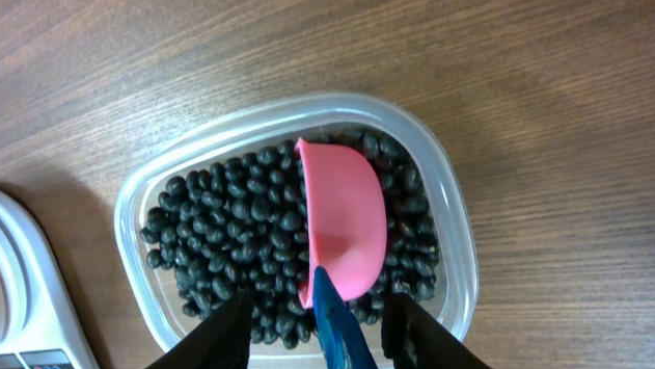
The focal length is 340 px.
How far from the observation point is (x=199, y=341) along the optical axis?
6.4cm

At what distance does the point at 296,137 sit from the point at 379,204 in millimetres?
46

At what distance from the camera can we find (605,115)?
15.6 centimetres

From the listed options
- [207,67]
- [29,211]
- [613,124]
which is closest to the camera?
[613,124]

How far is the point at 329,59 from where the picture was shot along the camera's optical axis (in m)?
0.190

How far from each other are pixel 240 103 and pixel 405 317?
17.2 cm

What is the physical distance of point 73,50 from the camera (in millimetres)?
245

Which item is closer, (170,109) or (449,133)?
(449,133)

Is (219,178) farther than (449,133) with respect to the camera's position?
No

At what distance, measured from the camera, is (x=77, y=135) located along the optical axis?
10.25 inches

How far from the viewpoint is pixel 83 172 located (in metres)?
0.266

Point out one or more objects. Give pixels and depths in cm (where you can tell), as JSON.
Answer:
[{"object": "clear tub", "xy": [454, 237]}, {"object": "pink scoop", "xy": [347, 222], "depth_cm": 13.0}]

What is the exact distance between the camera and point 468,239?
0.121 metres

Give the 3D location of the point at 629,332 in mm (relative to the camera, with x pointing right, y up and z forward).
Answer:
(152, -74, 171)

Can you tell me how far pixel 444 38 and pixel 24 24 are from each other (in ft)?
1.014

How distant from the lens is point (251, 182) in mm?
152

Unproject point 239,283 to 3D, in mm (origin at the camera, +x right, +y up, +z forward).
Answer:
(-42, -47, 160)

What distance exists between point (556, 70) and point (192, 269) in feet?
0.645
